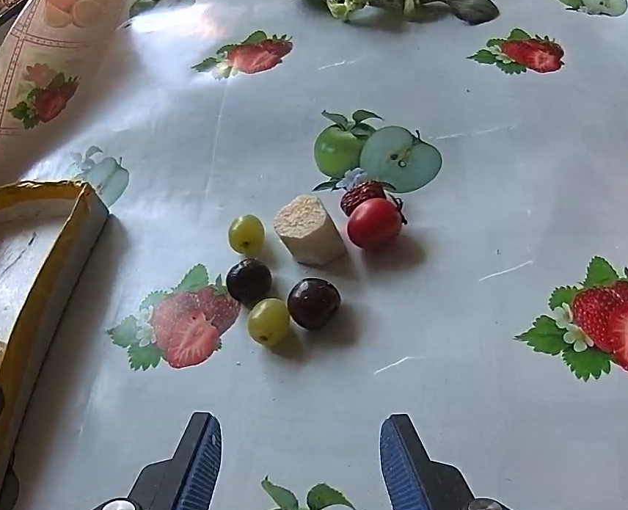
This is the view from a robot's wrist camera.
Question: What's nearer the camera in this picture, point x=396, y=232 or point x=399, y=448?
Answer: point x=399, y=448

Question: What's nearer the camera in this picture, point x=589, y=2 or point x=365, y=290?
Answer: point x=365, y=290

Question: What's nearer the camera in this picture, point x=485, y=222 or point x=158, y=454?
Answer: point x=158, y=454

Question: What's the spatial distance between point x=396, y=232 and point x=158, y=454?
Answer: 188 mm

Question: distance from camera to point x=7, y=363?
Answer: 239 mm

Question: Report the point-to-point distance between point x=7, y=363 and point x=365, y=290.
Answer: 235 mm

